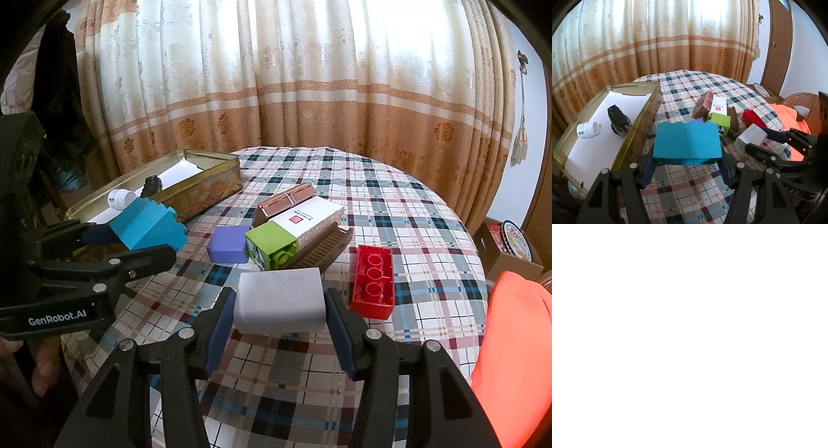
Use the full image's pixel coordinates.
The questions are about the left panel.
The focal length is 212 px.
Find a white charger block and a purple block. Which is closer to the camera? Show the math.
White charger block: pixel (279, 300), depth ~ 11.3 cm
Purple block: pixel (230, 244), depth ~ 19.7 cm
Comparison: 11.3 < 19.7
Answer: white charger block
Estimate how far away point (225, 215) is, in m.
0.276
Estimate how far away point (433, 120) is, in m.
0.489
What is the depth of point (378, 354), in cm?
6.1
